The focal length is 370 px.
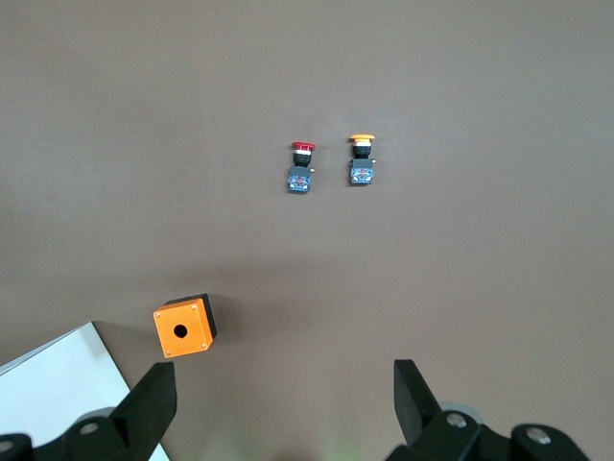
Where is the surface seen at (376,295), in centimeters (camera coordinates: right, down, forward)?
(11.6, 10.9, 64.0)

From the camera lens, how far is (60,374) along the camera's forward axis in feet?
1.719

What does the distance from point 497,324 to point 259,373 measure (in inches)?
16.81

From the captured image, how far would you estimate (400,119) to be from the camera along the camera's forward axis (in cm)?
60.5

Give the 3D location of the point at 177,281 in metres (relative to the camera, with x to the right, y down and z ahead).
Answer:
(-0.226, 0.086, 0.637)

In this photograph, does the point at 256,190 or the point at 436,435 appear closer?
the point at 436,435

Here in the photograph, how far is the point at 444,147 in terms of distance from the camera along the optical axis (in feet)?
2.001

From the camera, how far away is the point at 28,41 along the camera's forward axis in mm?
591

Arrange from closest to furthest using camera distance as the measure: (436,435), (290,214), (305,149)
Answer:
(436,435), (305,149), (290,214)

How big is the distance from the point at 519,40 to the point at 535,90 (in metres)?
0.083

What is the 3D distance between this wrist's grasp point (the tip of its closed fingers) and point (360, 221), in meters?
0.478

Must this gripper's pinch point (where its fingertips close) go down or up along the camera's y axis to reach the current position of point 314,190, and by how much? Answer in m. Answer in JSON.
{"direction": "up", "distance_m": 0.129}

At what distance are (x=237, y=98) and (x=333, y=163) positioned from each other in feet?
0.619

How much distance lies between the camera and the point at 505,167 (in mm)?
614

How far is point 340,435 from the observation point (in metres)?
0.670

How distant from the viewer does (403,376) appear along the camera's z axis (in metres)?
0.137

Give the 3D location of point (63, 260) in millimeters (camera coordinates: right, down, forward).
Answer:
(-422, 49, 633)

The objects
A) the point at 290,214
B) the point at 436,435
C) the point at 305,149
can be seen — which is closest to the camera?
the point at 436,435

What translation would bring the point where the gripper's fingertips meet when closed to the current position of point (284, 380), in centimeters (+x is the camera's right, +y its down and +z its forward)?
(-3.3, 20.4, 49.4)

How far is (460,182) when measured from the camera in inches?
24.29

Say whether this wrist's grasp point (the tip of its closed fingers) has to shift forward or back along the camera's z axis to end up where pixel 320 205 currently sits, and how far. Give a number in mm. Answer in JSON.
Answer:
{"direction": "forward", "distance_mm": 458}

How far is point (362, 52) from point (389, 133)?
0.135m

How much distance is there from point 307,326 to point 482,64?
520 mm

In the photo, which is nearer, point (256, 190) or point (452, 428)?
point (452, 428)

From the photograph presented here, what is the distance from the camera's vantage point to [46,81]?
23.59 inches

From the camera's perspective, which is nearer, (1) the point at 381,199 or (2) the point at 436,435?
(2) the point at 436,435

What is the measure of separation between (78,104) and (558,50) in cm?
78.5
